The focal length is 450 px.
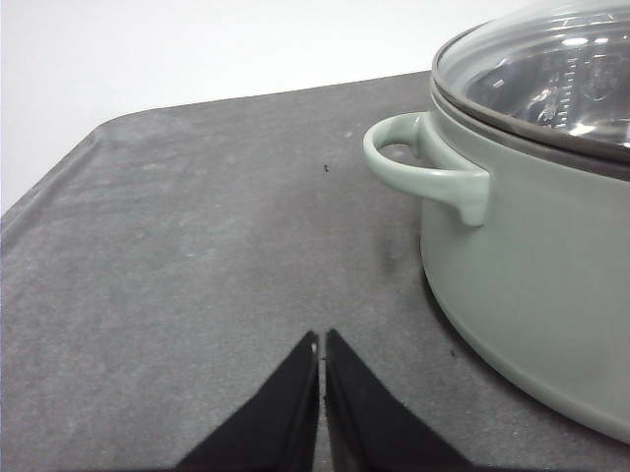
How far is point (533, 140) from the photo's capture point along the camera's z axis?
0.504 feet

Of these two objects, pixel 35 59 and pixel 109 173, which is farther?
pixel 35 59

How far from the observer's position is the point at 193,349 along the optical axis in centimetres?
29.2

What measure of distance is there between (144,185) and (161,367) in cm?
28.3

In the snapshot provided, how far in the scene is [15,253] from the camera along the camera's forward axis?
0.421 metres

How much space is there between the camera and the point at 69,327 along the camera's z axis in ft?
1.063

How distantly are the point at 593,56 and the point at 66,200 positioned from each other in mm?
517

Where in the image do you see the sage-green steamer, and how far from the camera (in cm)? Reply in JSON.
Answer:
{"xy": [532, 247], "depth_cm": 16.8}

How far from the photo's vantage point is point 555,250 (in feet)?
0.524

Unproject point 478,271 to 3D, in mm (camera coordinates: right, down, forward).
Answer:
(68, 17, 202)

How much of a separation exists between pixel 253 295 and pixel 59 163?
44.0cm

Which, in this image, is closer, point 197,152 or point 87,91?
point 197,152

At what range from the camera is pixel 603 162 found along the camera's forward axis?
136 mm

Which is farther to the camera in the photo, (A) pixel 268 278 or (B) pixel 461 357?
(A) pixel 268 278

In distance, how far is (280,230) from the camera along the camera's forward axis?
39.3 centimetres

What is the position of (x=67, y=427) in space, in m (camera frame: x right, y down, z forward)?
(-0.148, 0.109, 0.255)

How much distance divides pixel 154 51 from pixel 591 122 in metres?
0.628

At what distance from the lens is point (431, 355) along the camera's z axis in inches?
10.30
